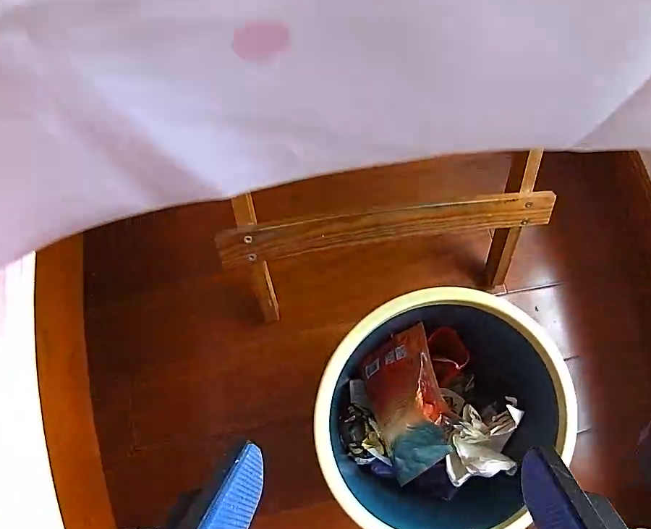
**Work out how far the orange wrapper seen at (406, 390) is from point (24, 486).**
40.3 centimetres.

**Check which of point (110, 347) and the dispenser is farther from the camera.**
I can't see the dispenser here.

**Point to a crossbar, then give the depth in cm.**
(388, 227), 50.9 centimetres

